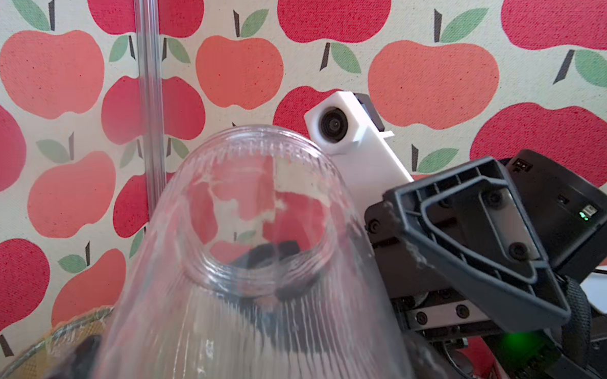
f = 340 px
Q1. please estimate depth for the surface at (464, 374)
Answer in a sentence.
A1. The surface at (464, 374) has a depth from the camera of 18.0 cm.

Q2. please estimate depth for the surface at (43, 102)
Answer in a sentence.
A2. The surface at (43, 102) has a depth from the camera of 47.6 cm.

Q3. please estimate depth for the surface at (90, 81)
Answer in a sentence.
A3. The surface at (90, 81) has a depth from the camera of 55.5 cm.

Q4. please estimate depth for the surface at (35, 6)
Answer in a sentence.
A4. The surface at (35, 6) has a depth from the camera of 43.9 cm.

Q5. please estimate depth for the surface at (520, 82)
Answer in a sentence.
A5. The surface at (520, 82) has a depth from the camera of 56.0 cm.

